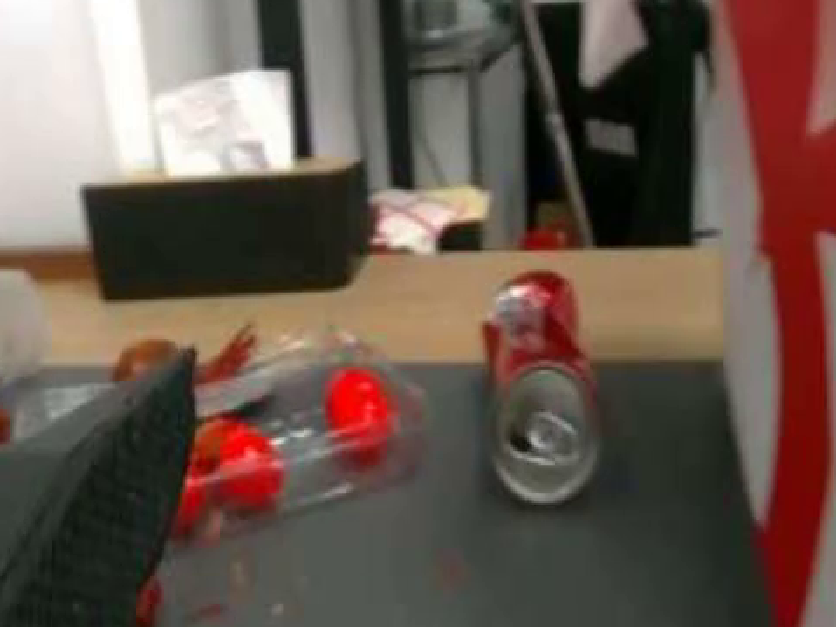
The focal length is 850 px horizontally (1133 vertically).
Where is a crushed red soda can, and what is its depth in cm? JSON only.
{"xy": [543, 423], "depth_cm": 40.4}
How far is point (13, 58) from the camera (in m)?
0.763
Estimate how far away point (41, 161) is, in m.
0.788
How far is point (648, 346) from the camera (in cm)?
57.2
